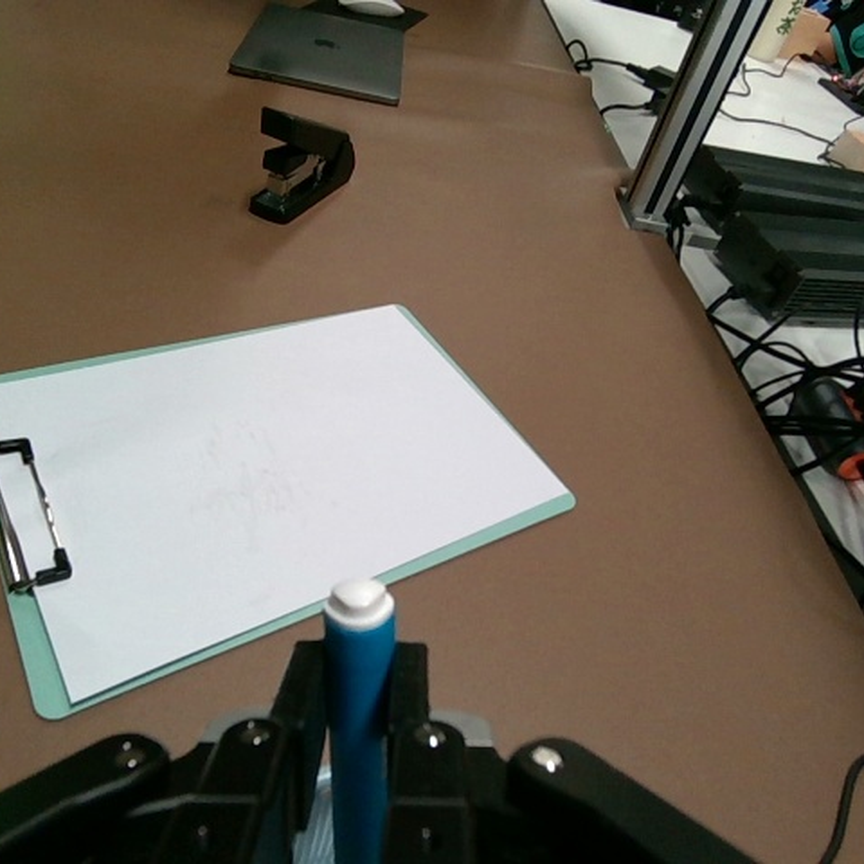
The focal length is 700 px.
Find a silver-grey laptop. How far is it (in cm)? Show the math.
Position in the image: (294, 45)
Endpoints: (245, 36), (402, 68)
Size in pixels = √((402 - 245)² + (68 - 36)²) = 160 px
Physical size ≈ 21.3 cm
Distance = focal length × physical size / size in pixels = 700 × 21.3 / 160 = 93.2 cm
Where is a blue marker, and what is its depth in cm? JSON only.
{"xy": [359, 607], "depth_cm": 14.2}
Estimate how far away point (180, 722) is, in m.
0.29
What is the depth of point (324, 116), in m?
0.81
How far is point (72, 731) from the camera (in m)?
0.28
